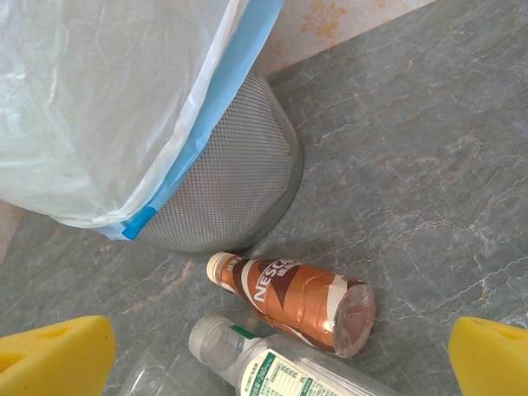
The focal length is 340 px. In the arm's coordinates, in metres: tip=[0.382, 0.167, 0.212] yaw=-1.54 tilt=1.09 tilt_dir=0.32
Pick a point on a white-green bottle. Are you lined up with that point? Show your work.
White-green bottle: pixel (280, 377)
Spot straight below the gripper: (415, 383)
Gap right in the picture: about -0.072 m
Gap up in the picture: about 0.002 m
Picture right, in the arm's axes = (cos(yaw), sin(yaw)) = (cos(-1.54), sin(-1.54)) = (0.031, -1.000)
Picture up, in the arm's axes = (-sin(yaw), cos(yaw)) = (1.000, 0.031)
Move = gap right * picture right + gap up * picture up = -0.072 * (0.031, -1.000) + 0.002 * (1.000, 0.031) = (0.000, 0.072) m
Target = tip + move = (0.382, 0.167) + (0.000, 0.072) = (0.382, 0.239) m
Distance to move = sqrt(0.000^2 + 0.072^2) = 0.072 m
Lined up (within 0.02 m)? 0.072 >= 0.02, so no
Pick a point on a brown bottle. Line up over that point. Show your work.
Brown bottle: pixel (324, 308)
Spot straight below the gripper: (415, 383)
Gap right in the picture: about -0.038 m
Gap up in the picture: about 0.042 m
Picture right, in the arm's axes = (cos(yaw), sin(yaw)) = (cos(-1.54), sin(-1.54)) = (0.031, -1.000)
Picture up, in the arm's axes = (-sin(yaw), cos(yaw)) = (1.000, 0.031)
Move = gap right * picture right + gap up * picture up = -0.038 * (0.031, -1.000) + 0.042 * (1.000, 0.031) = (0.041, 0.039) m
Target = tip + move = (0.382, 0.167) + (0.041, 0.039) = (0.423, 0.206) m
Distance to move = sqrt(0.041^2 + 0.039^2) = 0.057 m
Lined up already (within 0.02 m)? 0.057 >= 0.02, so no
